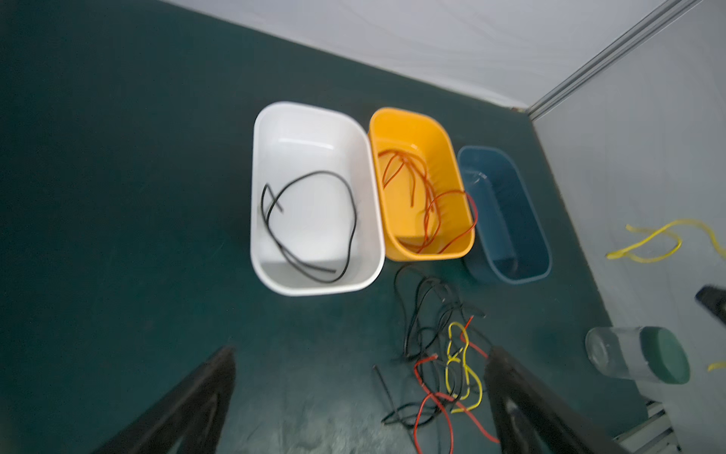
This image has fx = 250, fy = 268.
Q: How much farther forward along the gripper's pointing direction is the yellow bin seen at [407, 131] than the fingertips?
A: 433 millimetres
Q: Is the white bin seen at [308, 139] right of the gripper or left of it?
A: Left
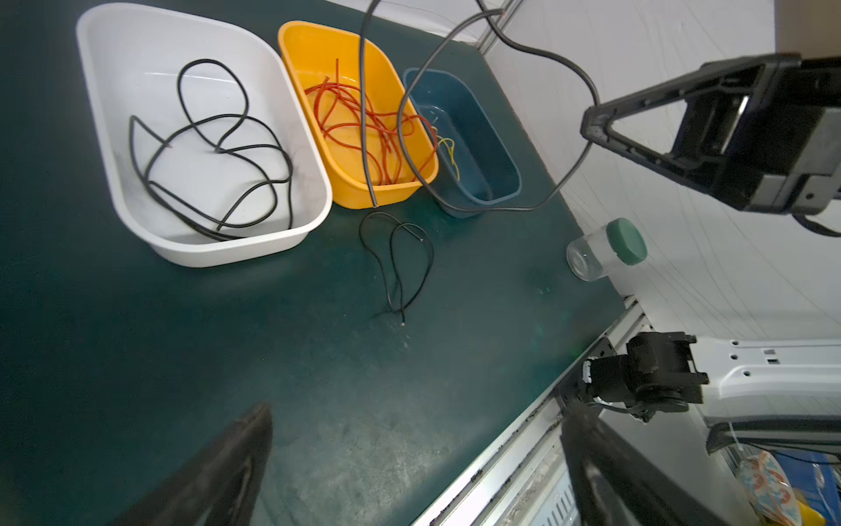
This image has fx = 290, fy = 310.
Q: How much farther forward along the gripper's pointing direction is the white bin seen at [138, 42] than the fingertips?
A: 285 millimetres
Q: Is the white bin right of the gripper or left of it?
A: Left
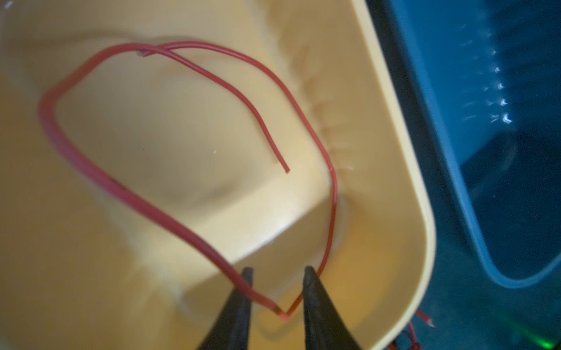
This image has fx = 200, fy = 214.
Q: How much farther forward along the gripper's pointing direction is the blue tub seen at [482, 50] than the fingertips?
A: 131 millimetres
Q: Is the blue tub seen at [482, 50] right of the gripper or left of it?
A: Right
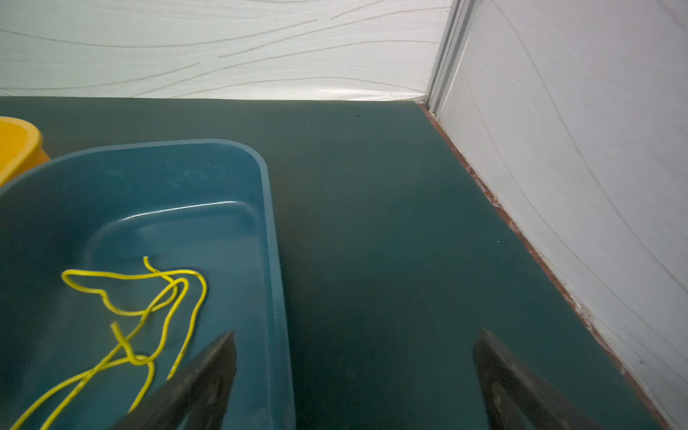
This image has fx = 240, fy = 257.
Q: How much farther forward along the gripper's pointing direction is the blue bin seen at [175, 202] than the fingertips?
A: 145 millimetres
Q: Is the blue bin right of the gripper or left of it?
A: Left
